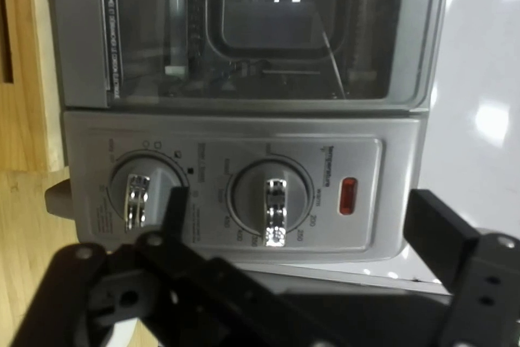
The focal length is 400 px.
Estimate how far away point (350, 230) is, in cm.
21.1
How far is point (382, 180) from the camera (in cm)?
20.3
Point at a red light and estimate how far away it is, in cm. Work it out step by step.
Location: (349, 185)
Edge pixels: (346, 215), (349, 177)
Apparent size = √((349 - 346)² + (215 - 177)²) = 38 px
True size ≈ 2.1 cm
Distance from the camera = focal length · true size / apparent size = 400 · 2.1 / 38 = 22.1 cm
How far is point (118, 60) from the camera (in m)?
0.198
